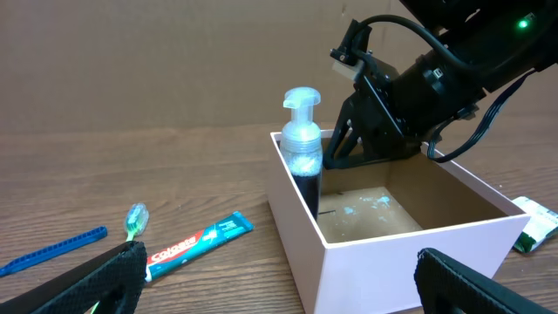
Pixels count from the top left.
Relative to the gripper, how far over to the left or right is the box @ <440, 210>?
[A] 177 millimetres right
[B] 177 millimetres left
A
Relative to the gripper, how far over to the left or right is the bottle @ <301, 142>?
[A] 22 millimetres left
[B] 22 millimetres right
B
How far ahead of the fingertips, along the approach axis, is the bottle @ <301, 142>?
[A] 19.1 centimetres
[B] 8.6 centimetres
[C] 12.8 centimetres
A
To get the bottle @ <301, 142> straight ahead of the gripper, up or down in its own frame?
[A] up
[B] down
B
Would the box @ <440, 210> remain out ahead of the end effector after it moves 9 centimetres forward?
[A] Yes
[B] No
A
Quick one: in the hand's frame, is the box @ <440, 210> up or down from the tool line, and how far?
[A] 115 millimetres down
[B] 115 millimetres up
A
